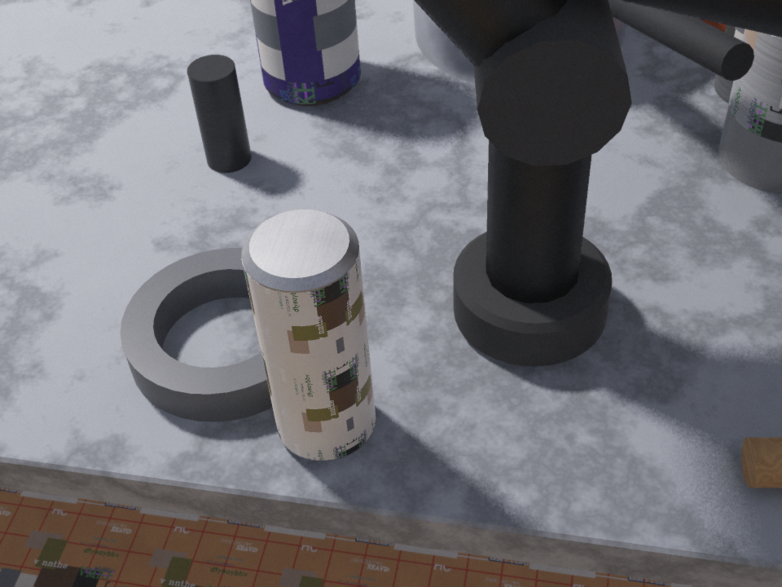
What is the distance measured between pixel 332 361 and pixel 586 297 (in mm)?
160

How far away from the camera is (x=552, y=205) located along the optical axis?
0.519 metres

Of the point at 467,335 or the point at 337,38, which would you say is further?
the point at 337,38

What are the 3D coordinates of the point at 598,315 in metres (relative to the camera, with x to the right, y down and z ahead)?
(0.114, 0.012, 0.571)

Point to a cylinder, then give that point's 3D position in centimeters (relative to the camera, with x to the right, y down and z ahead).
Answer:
(220, 112), at (-11.2, -11.8, 68.2)

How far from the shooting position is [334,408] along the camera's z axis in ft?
1.677

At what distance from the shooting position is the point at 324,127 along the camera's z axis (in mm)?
748

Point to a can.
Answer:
(312, 331)

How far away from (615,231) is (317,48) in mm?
244

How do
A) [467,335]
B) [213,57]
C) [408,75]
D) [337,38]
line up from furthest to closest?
[408,75]
[337,38]
[213,57]
[467,335]

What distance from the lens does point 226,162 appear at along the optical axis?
2.331 ft

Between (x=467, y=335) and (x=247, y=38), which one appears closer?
(x=467, y=335)

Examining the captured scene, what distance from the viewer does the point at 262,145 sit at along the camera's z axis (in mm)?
737

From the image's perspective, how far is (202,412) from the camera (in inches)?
22.10

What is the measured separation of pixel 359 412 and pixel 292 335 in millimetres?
74

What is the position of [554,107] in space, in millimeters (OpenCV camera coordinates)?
(73, -83, 463)

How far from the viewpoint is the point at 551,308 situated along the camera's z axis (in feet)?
1.855

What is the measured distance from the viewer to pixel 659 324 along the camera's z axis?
1.971ft

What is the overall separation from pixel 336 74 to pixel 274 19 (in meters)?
0.062
